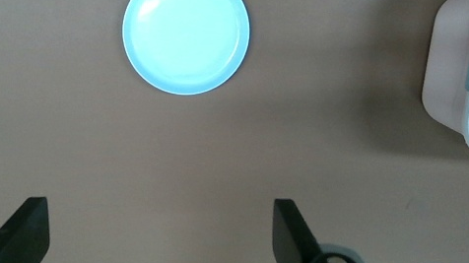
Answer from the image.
Query: Figure out whether the blue plate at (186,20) lies left or right of the hand. Tell me briefly.
Result: Going by the photo, right.
Query: Along the gripper's axis, how far is the blue plate ahead of the jaws? Roughly is fine. Tell me briefly.
Result: It's 42 centimeters.
Query: Find the gripper-frame vertical offset from the pointing axis to the blue plate. Roughly is fine. Tell me briefly.
Result: The blue plate is 11 centimeters up.
